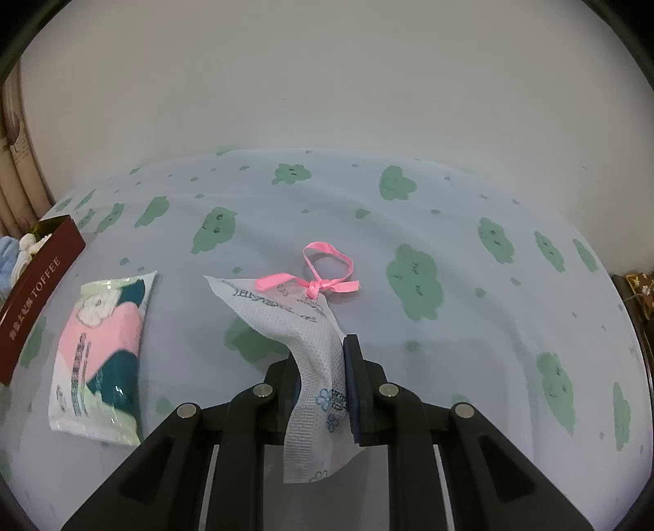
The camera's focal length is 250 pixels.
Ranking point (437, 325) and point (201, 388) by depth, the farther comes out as point (437, 325).
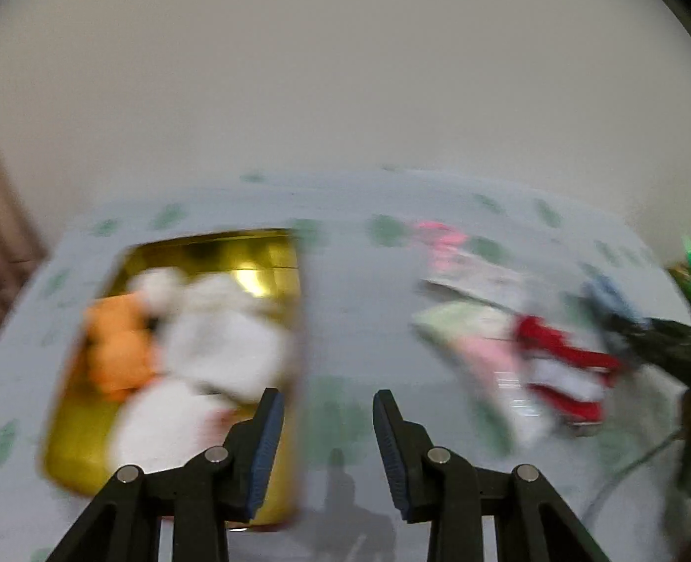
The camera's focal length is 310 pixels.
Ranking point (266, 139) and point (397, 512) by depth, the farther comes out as point (266, 139).
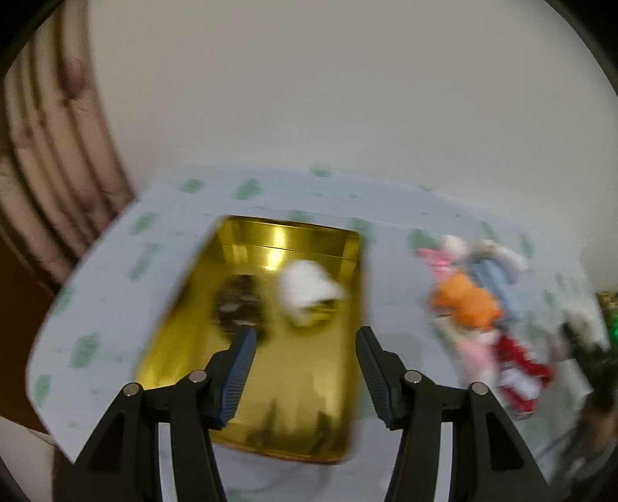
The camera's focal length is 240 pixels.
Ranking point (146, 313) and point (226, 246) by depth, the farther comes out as point (226, 246).
